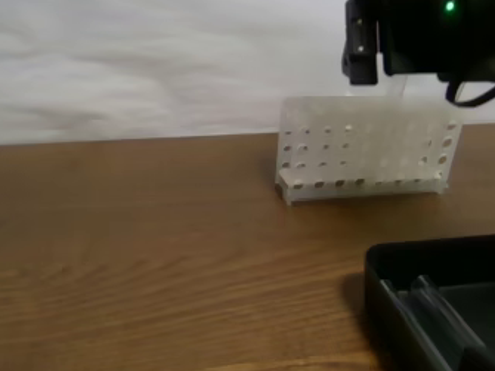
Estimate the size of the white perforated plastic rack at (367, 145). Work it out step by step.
True size ≈ 18.3 cm
Edge pixels: (279, 151), (456, 145)
Apparent size = sqrt((456 - 279)^2 + (151 - 145)^2) = 177 px
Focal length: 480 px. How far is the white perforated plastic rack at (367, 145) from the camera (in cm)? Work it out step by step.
Distance = focal length * true size / apparent size = 480 * 18.3 / 177 = 49.6 cm
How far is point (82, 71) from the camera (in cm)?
56.4
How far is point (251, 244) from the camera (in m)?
0.426
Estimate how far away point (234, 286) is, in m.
0.378
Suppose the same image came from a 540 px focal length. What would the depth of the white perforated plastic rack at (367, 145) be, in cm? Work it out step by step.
Distance = focal length * true size / apparent size = 540 * 18.3 / 177 = 55.8 cm
